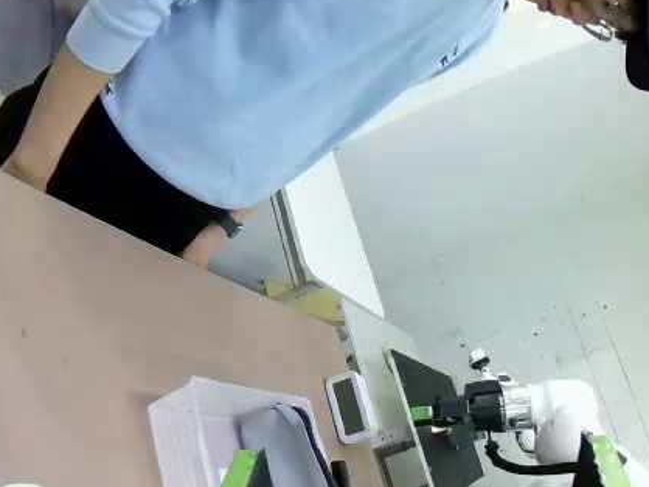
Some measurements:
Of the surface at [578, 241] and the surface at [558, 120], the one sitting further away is the surface at [578, 241].
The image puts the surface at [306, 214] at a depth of 1.39 m.
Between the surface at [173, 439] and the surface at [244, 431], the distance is 0.18 m.
